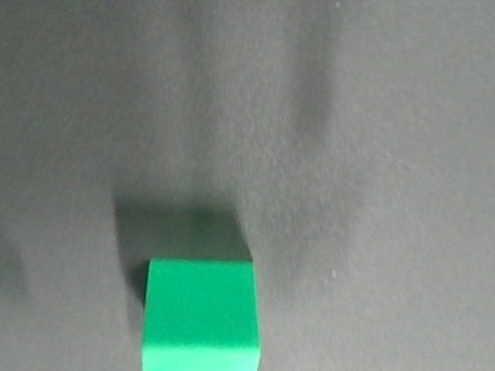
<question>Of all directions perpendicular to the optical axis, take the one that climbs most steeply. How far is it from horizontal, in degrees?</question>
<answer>40</answer>
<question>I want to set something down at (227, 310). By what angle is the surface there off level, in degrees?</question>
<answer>87</answer>
